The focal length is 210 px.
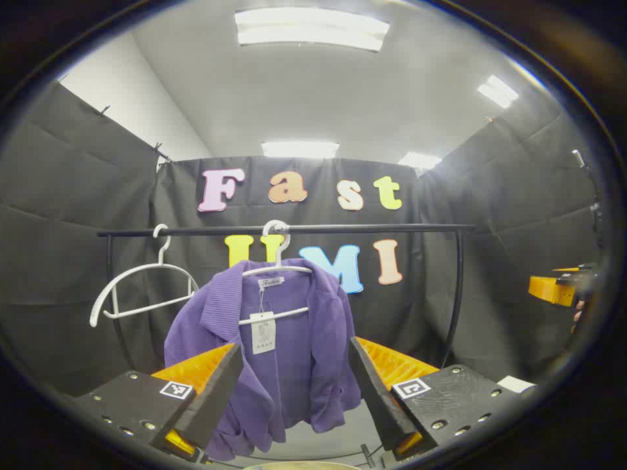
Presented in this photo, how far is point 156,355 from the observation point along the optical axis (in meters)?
0.800

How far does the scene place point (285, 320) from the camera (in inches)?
16.16

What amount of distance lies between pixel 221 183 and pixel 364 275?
1163mm

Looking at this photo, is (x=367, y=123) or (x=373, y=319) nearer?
(x=373, y=319)

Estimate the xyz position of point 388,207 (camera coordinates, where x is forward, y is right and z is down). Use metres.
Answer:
(1.184, 0.450, -0.187)

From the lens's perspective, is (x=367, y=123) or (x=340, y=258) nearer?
(x=340, y=258)

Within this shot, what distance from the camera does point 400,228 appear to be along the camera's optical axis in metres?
0.446

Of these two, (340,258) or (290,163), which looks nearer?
(340,258)

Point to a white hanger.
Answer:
(278, 271)

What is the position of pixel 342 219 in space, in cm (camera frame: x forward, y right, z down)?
(118.1, 16.7, -10.3)

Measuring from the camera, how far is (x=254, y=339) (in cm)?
34.6

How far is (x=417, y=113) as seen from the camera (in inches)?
82.47

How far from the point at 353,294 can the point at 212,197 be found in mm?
1137

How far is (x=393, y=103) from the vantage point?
202.9 cm

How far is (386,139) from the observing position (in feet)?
9.370

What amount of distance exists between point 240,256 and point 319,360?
94.5 centimetres

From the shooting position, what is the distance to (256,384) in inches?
9.02

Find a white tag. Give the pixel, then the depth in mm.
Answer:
(264,331), 367 mm

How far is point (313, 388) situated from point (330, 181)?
118.2 centimetres
